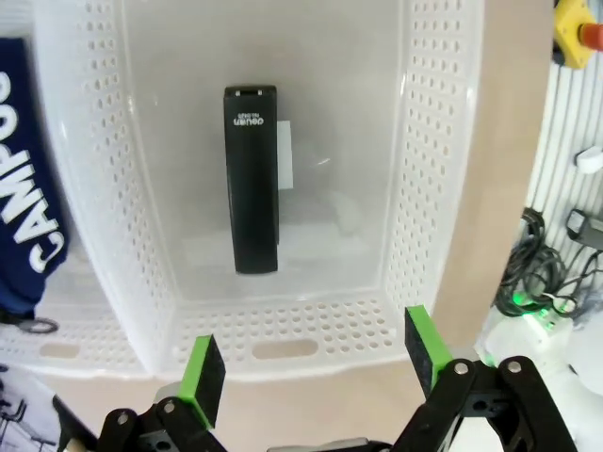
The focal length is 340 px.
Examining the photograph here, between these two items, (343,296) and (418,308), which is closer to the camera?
(418,308)

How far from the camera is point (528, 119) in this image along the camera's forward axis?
234 mm

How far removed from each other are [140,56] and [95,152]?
71 mm

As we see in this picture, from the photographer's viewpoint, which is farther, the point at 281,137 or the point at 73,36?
the point at 281,137

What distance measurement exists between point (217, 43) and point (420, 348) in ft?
0.655

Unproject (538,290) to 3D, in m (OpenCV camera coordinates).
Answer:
(0.421, 0.105, 0.502)

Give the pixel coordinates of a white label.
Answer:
(285, 155)

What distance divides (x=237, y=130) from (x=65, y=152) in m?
0.094

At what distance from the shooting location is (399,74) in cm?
20.9

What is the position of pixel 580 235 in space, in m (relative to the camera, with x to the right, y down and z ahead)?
(0.475, 0.007, 0.445)

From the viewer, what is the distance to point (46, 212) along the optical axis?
0.668 feet

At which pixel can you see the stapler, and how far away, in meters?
(253, 178), 0.194 meters

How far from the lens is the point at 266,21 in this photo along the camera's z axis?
0.183m

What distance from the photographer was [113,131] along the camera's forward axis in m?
0.184

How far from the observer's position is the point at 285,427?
43.8 cm

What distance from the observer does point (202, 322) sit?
0.282 m

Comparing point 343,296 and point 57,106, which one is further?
point 343,296

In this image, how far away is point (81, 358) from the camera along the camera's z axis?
24.2cm

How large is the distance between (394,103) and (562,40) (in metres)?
0.278
